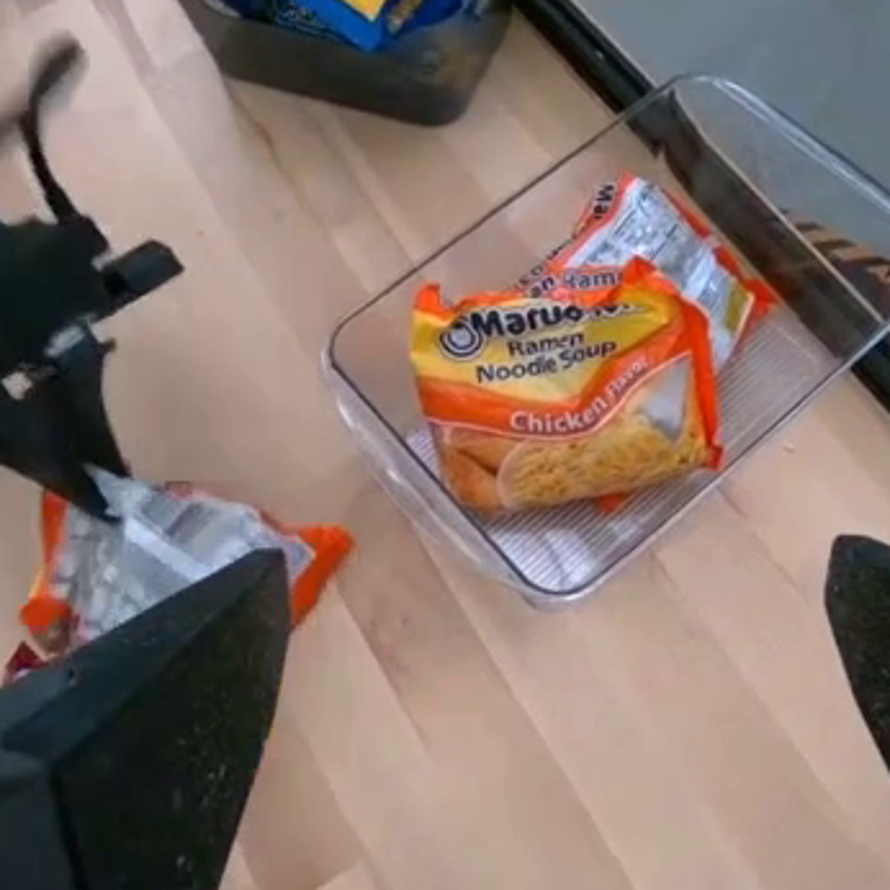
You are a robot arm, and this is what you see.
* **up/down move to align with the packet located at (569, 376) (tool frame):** Down 43 millimeters
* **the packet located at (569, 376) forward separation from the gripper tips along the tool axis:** 258 millimeters
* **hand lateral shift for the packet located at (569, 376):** Right 27 millimeters
